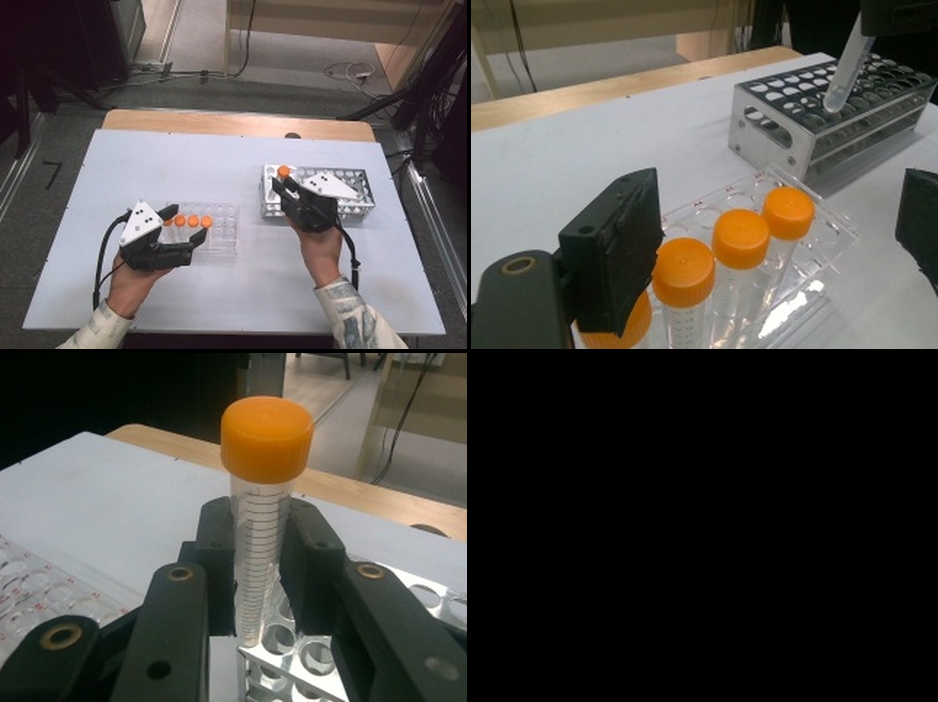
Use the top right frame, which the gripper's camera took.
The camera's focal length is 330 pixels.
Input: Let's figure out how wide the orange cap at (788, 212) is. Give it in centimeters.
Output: 2.0 centimeters.
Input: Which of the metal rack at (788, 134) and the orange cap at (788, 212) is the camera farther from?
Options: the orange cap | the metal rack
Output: the metal rack
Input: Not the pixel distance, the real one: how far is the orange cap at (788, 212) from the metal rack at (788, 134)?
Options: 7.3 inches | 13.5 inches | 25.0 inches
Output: 7.3 inches
